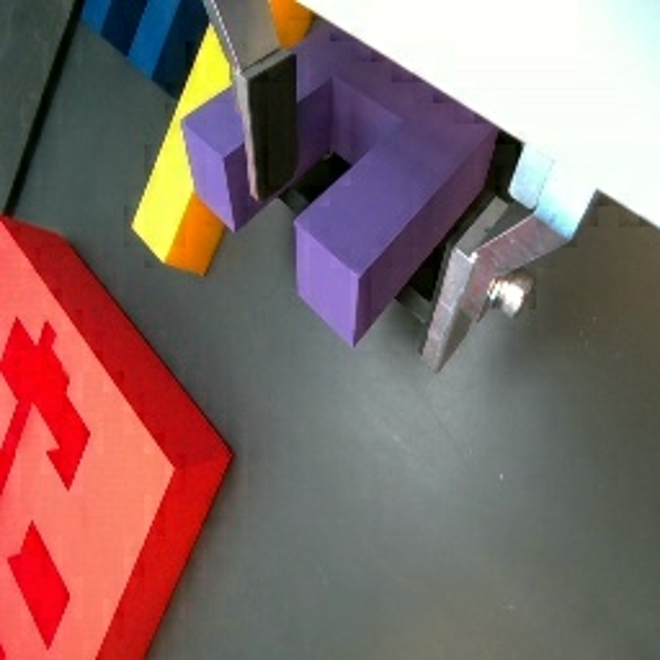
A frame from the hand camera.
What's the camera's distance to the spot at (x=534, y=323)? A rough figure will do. Maybe 19 centimetres.
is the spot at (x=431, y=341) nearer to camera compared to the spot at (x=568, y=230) No
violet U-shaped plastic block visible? Yes
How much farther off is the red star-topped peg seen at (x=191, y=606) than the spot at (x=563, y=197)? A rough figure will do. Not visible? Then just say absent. absent
